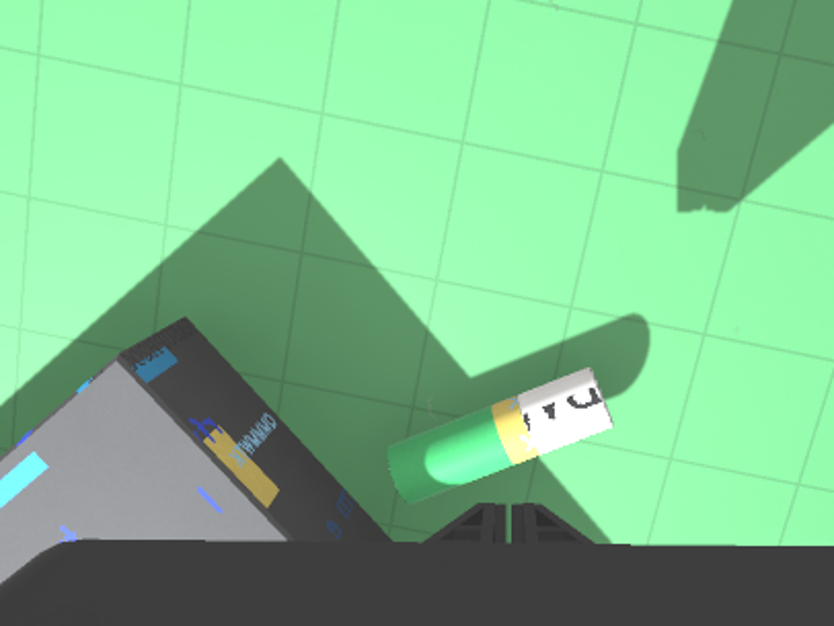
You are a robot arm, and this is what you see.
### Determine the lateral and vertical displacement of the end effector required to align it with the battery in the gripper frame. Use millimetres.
Left 2 mm, up 6 mm.

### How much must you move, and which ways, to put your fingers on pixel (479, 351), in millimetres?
Left 7 mm, up 22 mm, forward 52 mm.

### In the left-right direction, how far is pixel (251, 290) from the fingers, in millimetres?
Left 59 mm.

